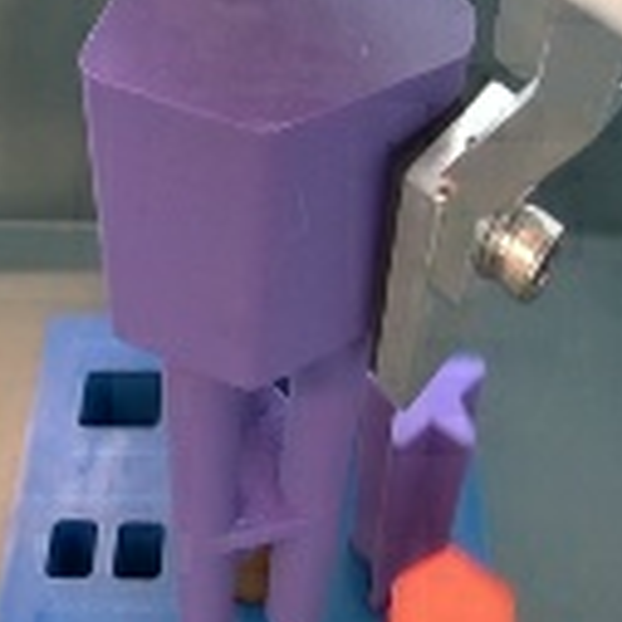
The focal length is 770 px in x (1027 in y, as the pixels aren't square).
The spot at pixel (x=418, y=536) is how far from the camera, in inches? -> 12.1 in or so.
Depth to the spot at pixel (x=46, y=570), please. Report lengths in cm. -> 34.8 cm or so.
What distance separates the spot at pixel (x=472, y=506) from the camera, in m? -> The camera is 0.371 m from the spot at pixel (x=472, y=506).
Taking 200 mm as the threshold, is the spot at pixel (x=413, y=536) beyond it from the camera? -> Yes
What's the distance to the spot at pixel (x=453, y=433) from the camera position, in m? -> 0.270 m from the camera.
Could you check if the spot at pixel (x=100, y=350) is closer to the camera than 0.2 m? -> No
